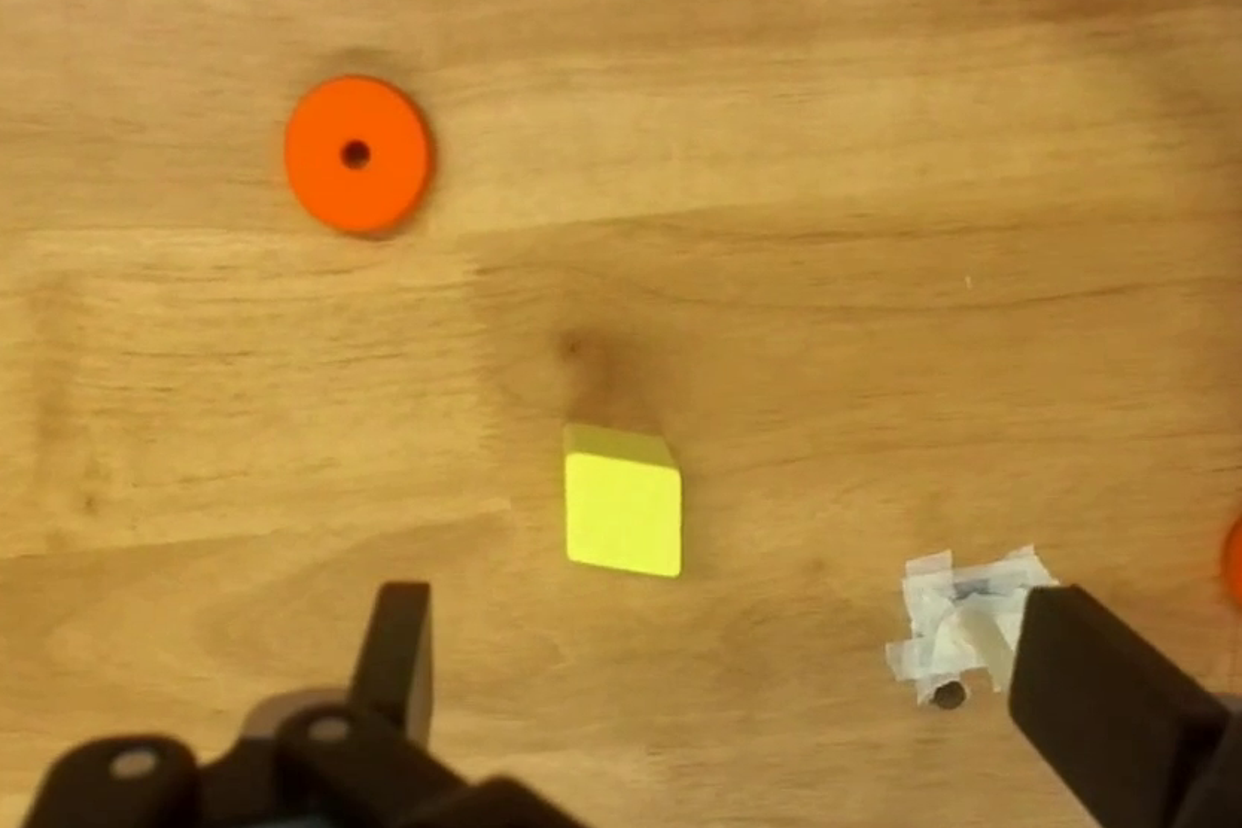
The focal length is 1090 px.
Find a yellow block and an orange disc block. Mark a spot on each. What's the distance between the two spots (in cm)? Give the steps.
Yellow block: at (621, 469), depth ≈ 26.6 cm
Orange disc block: at (356, 127), depth ≈ 26.8 cm
Gap across the image ≈ 10.6 cm
Depth gap = 26.8 - 26.6 = 0.2 cm
Distance = √(gap across the image² + depth gap²) = √(10.6² + 0.2²) = 10.6 cm
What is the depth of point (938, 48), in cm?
26.9
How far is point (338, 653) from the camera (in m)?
0.320
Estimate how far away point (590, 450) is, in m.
0.271
